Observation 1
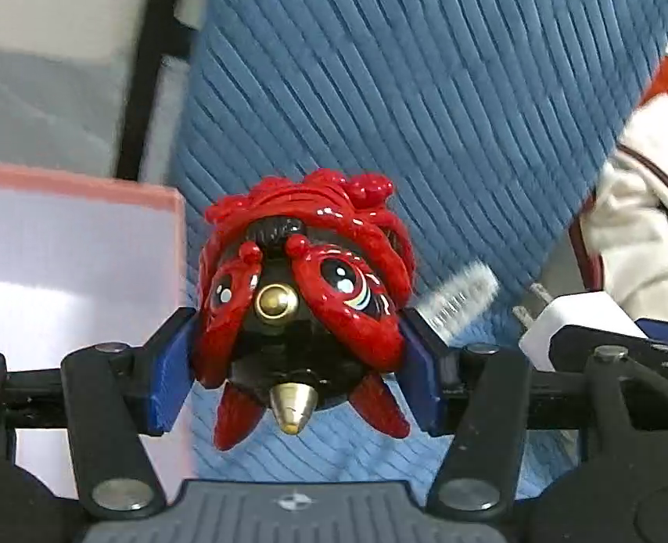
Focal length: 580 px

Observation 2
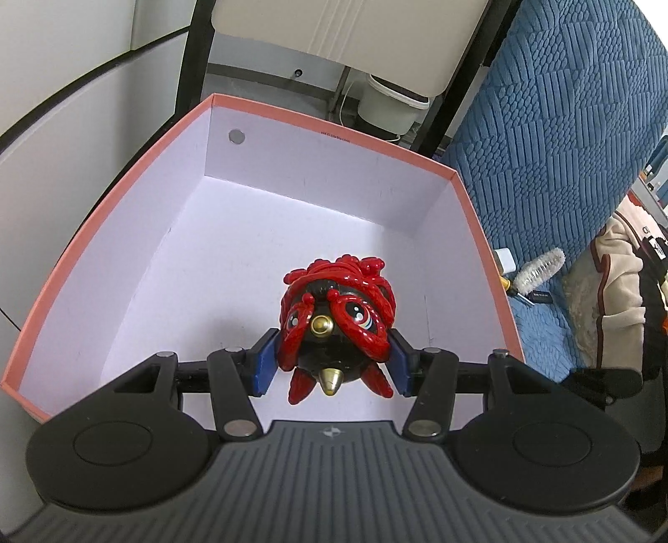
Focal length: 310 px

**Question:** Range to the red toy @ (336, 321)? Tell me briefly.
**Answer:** I'd estimate 12.2 centimeters.

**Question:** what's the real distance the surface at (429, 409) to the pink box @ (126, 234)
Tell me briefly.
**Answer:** Close to 22.1 centimeters.

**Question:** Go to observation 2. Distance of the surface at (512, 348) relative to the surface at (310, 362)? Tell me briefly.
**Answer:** Estimated: 16.5 centimeters.

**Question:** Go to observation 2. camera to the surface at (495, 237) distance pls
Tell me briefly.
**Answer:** Around 44.2 centimeters.

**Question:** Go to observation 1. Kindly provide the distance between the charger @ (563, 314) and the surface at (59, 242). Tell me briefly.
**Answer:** Looks like 31.4 centimeters.

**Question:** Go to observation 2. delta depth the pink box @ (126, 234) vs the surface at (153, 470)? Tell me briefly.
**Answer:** About 15.1 centimeters.

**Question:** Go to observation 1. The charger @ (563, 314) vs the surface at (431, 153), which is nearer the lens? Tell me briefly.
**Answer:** The charger @ (563, 314) is closest.

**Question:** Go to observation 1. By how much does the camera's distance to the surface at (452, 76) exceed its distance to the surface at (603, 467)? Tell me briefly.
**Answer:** Something like 31.2 centimeters.

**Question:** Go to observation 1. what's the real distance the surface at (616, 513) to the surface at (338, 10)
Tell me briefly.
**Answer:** Looks like 32.3 centimeters.

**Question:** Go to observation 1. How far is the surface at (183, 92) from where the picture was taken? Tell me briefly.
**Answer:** I'd say 34.1 centimeters.

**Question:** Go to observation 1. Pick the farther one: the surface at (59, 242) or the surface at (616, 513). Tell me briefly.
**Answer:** The surface at (59, 242), by depth.

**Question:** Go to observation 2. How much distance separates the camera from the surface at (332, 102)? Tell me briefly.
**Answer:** Its depth is about 150.5 centimeters.

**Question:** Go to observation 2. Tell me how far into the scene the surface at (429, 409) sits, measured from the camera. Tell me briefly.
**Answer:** I'd say 6.7 centimeters.

